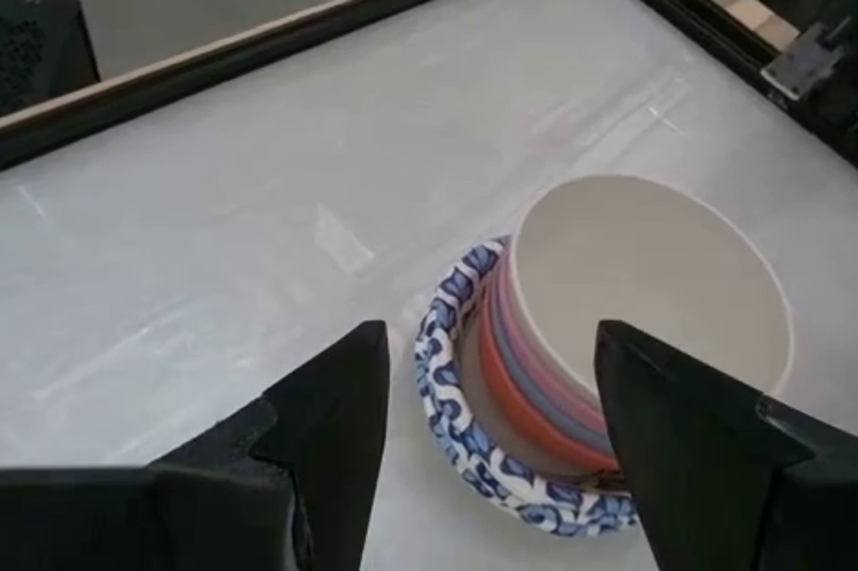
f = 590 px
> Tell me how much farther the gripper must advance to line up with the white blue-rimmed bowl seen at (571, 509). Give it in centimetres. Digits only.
10.2
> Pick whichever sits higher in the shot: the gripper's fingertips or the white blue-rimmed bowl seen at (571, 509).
the gripper's fingertips
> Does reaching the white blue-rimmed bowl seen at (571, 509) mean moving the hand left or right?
right
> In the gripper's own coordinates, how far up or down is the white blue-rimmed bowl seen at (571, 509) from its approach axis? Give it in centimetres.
down 13.6
